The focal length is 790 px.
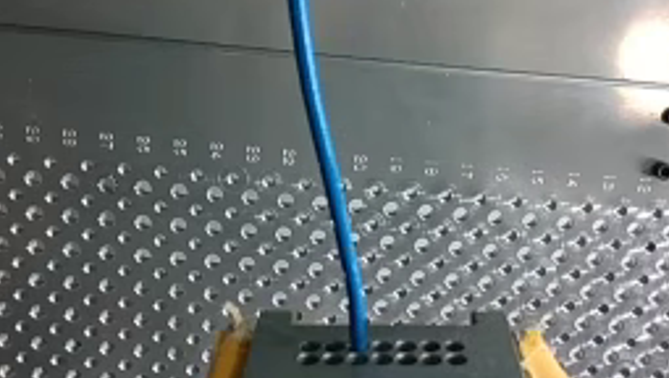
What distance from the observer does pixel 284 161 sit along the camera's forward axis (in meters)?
0.442

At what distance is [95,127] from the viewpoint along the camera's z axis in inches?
17.34

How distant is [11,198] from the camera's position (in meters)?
0.452

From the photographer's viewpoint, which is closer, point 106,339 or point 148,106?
point 148,106

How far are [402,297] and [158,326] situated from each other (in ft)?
0.477

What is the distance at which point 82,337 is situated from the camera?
0.470 metres

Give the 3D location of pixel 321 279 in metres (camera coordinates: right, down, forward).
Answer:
(-0.008, 0.053, 0.457)

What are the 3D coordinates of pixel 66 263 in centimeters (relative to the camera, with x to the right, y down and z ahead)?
(-15.4, 4.3, 45.9)

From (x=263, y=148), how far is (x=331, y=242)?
6.6cm

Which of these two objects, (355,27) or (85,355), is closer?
(355,27)

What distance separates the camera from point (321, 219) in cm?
44.9

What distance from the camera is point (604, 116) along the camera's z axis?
429 millimetres

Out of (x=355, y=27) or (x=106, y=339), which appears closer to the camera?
(x=355, y=27)

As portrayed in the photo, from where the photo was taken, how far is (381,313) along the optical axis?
461 mm

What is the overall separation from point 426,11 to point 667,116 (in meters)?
0.142

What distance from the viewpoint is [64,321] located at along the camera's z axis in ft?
1.536

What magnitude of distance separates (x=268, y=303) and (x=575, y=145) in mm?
196

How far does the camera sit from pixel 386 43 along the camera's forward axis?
42.5 centimetres

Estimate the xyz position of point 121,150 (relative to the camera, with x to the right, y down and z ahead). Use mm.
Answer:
(-117, -21, 443)

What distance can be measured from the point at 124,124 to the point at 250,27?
3.44 inches

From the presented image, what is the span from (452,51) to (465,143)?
0.164 ft
